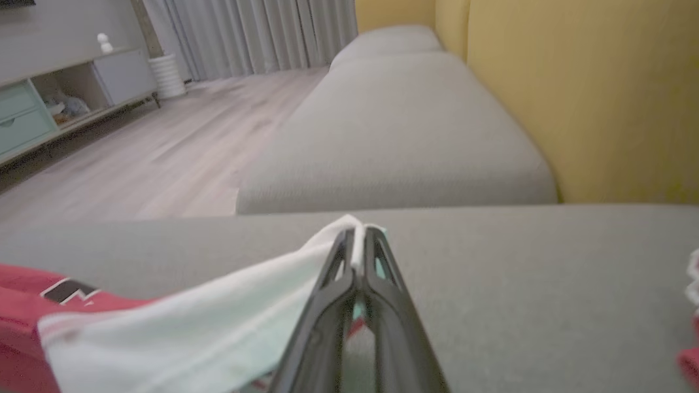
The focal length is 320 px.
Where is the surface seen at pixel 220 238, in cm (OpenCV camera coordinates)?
(-15.1, 4.9, 37.9)

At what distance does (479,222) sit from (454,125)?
0.329m

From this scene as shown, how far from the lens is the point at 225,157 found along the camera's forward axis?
5.388 feet

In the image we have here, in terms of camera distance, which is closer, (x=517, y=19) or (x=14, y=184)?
(x=517, y=19)

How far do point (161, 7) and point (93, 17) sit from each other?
0.984 metres

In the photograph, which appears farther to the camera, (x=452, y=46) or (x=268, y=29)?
(x=268, y=29)

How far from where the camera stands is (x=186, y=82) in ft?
12.249

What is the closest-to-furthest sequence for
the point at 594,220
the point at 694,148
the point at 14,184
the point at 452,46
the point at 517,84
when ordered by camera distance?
the point at 594,220
the point at 694,148
the point at 517,84
the point at 452,46
the point at 14,184

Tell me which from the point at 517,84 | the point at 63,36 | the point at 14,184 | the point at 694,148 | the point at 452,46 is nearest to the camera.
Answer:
the point at 694,148

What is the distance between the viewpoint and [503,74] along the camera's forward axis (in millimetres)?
852

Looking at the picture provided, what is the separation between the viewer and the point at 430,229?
341 mm

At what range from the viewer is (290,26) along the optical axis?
3382 millimetres

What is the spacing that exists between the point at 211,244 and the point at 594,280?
37.6 cm

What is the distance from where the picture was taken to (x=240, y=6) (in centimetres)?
333.4

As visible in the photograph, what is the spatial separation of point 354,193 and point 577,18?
430 mm

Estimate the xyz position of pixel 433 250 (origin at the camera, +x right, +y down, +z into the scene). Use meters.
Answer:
(0.081, 0.052, 0.307)

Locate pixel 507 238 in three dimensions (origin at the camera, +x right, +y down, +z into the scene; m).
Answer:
(0.154, 0.041, 0.310)

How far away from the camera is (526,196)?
1.633 feet

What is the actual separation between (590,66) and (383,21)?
97.33 inches

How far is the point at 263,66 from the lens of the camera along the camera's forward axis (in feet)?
11.850

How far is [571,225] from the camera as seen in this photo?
1.050 ft

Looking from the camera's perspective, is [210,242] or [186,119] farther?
[186,119]

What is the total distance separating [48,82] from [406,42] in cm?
241.3
